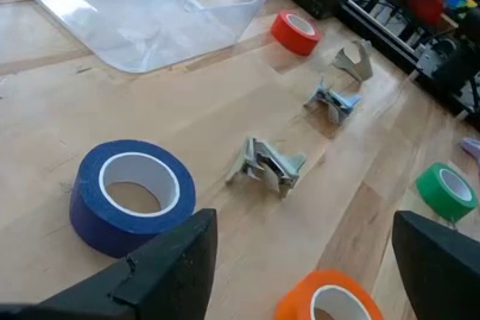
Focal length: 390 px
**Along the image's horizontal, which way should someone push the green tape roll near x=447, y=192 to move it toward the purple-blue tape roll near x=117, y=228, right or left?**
Left

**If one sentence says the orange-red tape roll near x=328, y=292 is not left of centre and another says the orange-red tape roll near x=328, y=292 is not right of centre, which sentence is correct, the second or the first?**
The first

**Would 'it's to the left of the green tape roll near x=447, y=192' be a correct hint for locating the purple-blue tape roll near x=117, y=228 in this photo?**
Yes

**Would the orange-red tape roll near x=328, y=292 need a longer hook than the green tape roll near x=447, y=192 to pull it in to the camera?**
No

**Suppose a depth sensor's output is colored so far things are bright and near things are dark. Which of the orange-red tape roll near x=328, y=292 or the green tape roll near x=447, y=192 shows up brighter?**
The green tape roll

